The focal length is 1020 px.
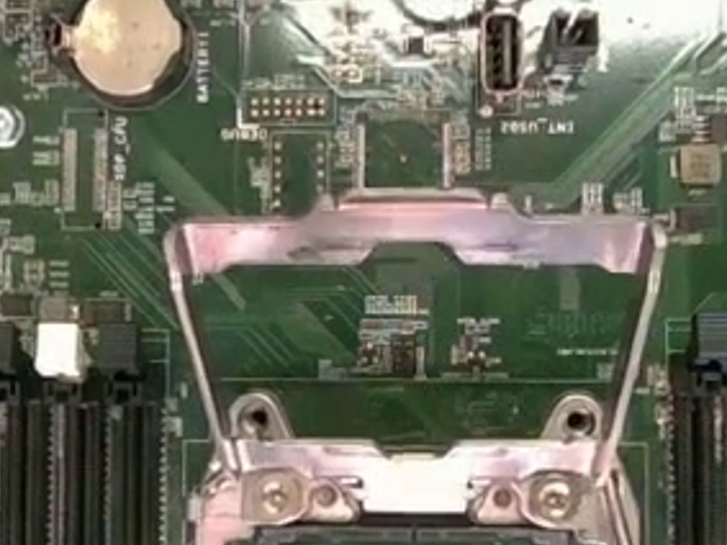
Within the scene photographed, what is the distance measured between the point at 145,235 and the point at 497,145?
0.065 m

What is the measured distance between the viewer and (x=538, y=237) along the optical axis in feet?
0.587

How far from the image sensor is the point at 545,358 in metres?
0.178

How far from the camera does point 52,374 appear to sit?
0.539ft

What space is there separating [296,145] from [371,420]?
1.99 inches

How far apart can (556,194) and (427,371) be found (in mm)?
38

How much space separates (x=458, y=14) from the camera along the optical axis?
0.182 m

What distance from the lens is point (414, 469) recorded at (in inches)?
6.73

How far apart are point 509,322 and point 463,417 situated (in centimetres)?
1.8

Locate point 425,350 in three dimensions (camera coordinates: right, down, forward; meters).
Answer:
(0.011, 0.014, 0.179)

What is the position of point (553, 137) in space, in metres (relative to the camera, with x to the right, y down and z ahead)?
(0.033, -0.024, 0.180)

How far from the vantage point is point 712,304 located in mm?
177

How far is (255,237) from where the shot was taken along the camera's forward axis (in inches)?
7.06

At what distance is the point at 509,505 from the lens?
171 mm

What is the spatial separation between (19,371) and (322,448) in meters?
0.052

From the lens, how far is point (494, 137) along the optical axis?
7.11 inches

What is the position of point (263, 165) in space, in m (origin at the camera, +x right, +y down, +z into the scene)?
(-0.018, -0.019, 0.182)

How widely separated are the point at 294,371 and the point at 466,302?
3.3 cm
